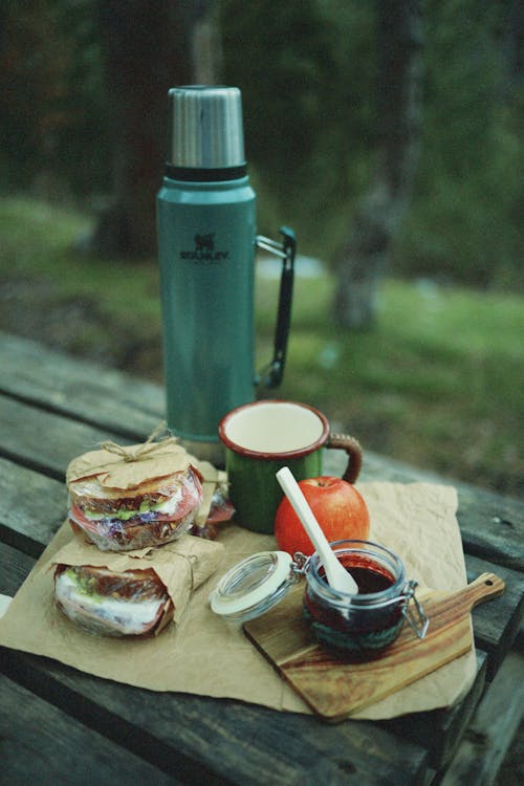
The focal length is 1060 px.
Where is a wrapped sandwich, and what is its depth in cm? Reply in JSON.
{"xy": [131, 585], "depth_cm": 81.1}
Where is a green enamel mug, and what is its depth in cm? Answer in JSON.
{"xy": [275, 451], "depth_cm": 98.6}
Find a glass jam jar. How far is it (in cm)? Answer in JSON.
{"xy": [327, 604], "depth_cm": 77.6}
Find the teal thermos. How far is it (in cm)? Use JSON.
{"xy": [211, 268], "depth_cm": 99.3}
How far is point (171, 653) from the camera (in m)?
0.80
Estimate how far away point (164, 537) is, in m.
0.85
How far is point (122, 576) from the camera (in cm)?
80.9
